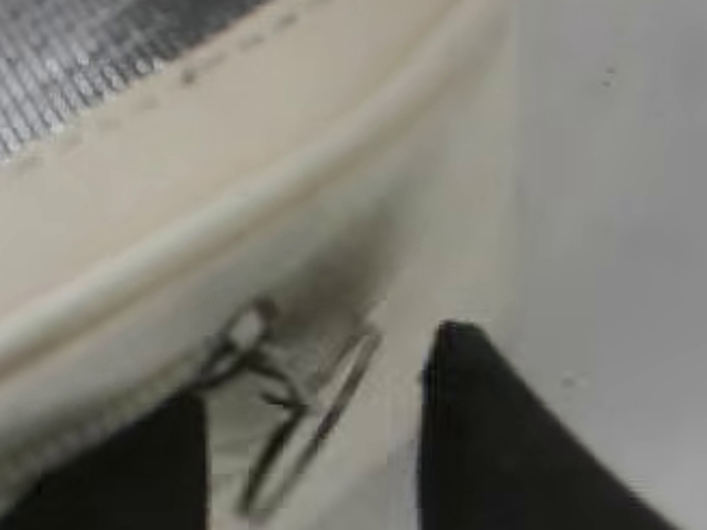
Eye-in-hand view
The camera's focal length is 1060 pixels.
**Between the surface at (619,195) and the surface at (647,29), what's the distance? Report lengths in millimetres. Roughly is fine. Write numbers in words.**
Thirty-three millimetres.

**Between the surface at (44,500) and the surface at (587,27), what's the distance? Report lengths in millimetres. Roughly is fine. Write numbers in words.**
One hundred forty-six millimetres.

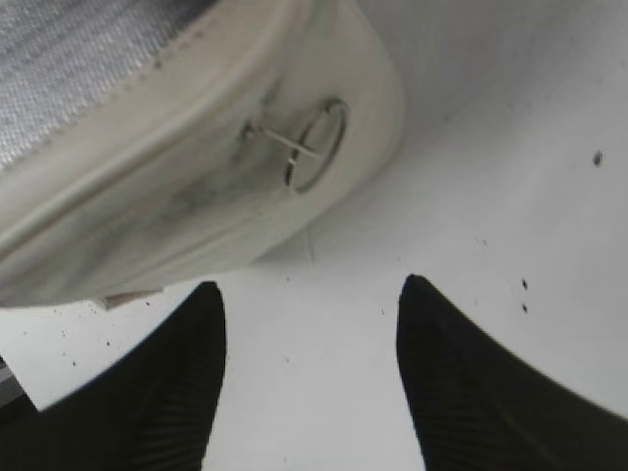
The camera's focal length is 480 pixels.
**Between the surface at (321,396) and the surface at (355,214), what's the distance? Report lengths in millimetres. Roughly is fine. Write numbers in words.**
Seventy-eight millimetres.

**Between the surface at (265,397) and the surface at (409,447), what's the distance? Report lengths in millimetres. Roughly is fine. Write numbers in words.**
Sixty-four millimetres.

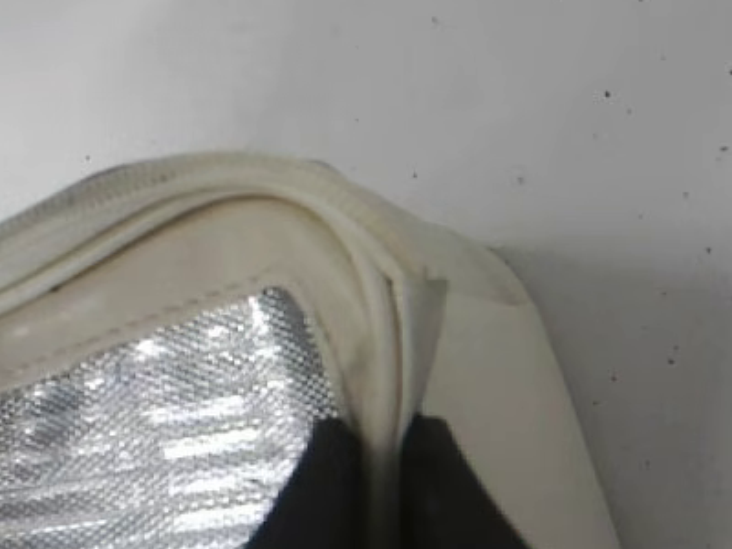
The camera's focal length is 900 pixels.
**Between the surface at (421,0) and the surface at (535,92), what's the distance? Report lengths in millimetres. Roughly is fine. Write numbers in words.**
Forty-three millimetres.

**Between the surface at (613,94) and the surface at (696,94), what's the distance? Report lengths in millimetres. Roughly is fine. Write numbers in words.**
Twenty millimetres.

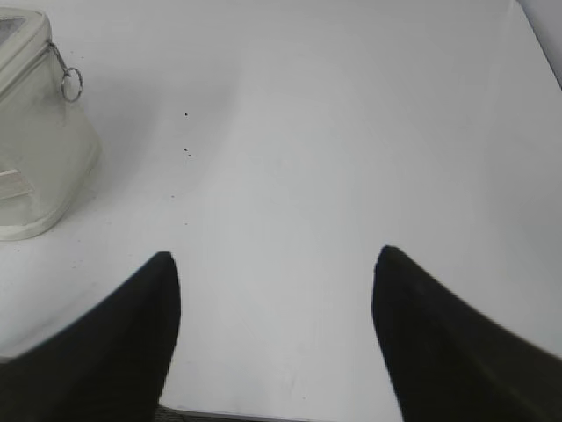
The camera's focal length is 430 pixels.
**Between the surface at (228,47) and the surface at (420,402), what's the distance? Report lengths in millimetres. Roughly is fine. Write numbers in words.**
Five hundred seventy-one millimetres.

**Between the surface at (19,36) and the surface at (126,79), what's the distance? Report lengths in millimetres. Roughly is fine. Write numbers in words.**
Two hundred twenty-six millimetres.

